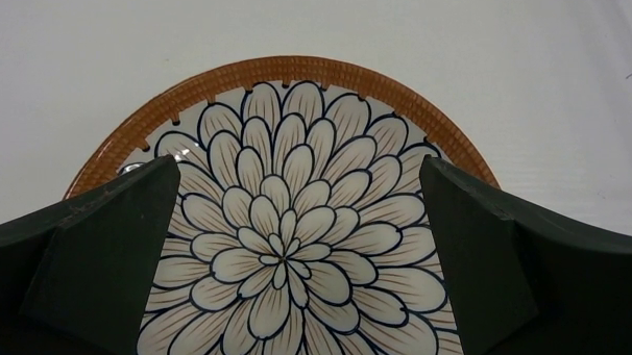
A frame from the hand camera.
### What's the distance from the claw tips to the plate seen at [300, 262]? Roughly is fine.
Approximately 7 centimetres.

